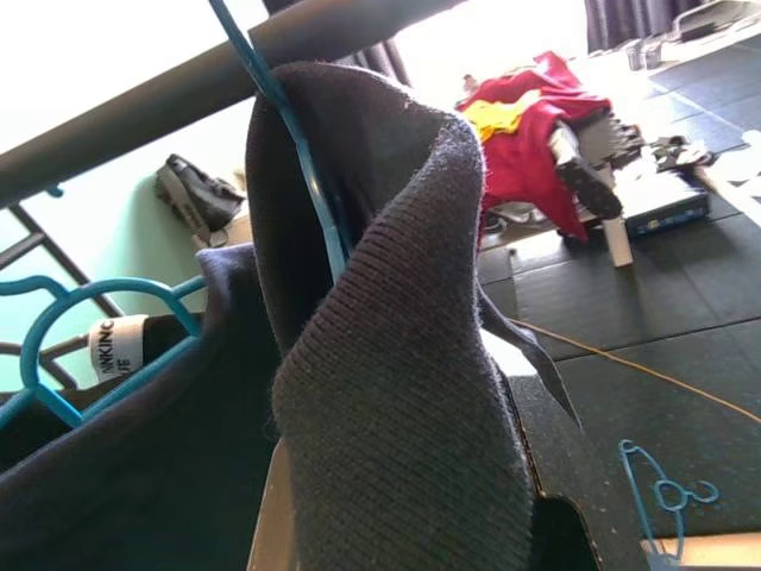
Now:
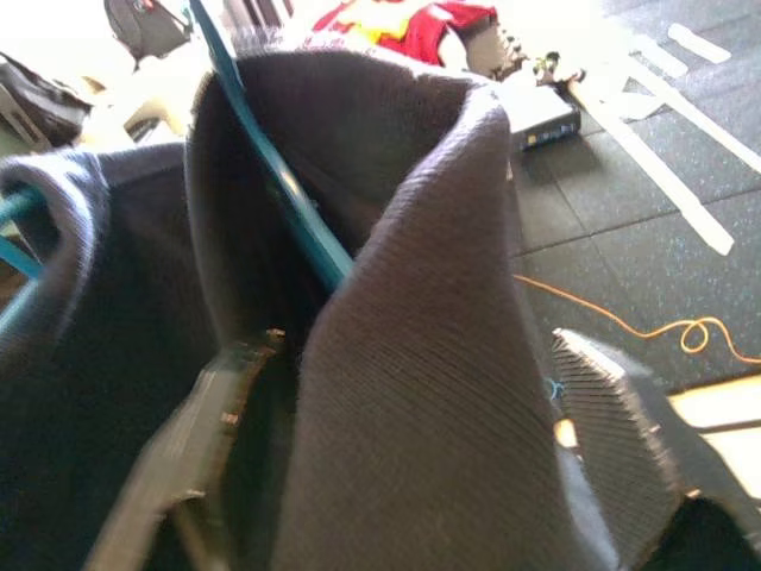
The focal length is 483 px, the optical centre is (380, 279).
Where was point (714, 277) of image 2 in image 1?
out of view
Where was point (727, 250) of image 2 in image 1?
out of view
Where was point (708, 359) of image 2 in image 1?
out of view
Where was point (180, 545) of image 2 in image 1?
on the gripper
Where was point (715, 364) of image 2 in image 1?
out of view
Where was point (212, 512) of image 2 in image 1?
on the gripper
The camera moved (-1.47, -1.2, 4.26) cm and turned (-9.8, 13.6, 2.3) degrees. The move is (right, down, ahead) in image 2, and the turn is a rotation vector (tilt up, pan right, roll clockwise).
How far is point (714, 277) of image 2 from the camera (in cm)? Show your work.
Same point in image 1: out of view, so can't triangulate
Depth by eye ≈ 92.8 cm
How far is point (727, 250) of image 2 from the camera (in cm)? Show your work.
Same point in image 1: out of view, so can't triangulate
Depth by eye ≈ 94.8 cm
